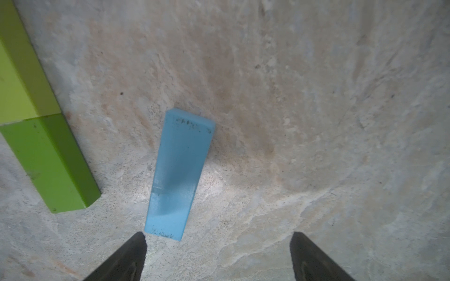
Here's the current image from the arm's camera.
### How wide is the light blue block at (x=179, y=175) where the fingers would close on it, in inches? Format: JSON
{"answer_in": 1}

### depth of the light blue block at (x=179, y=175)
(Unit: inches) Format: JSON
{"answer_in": 4}

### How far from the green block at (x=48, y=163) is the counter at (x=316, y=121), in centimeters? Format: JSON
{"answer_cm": 17}

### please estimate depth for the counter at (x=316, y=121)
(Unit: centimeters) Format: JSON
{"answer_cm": 10}

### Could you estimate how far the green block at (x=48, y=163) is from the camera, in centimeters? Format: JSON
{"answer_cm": 10}

